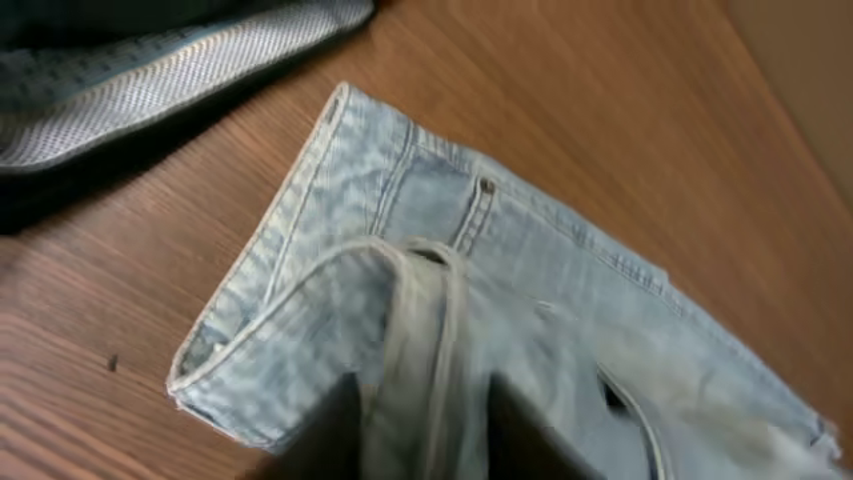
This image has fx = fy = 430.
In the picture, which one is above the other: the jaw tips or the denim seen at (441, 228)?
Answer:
the denim seen at (441, 228)
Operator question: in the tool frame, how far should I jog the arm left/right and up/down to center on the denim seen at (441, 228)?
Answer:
right: 0.8 cm / down: 2.5 cm
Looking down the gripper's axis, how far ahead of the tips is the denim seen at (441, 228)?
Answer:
14.3 cm
